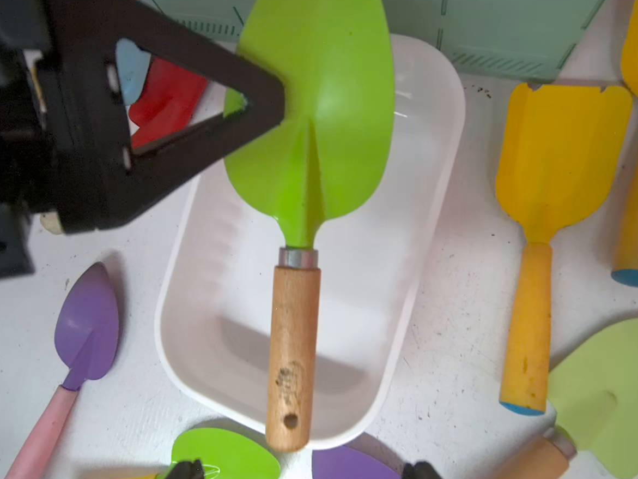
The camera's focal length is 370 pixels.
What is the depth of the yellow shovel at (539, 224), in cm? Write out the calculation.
Actual size ≈ 18.3 cm
Opposite edges: (502, 370), (575, 87)
Size in the image = √((575 - 502)² + (370 - 87)²) = 292 px
Distance = focal length · actual size / size in the image = 370 · 18.3 / 292 = 23.2 cm
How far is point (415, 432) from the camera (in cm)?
26.3
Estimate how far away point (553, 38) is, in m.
0.230
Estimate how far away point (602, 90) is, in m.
0.255
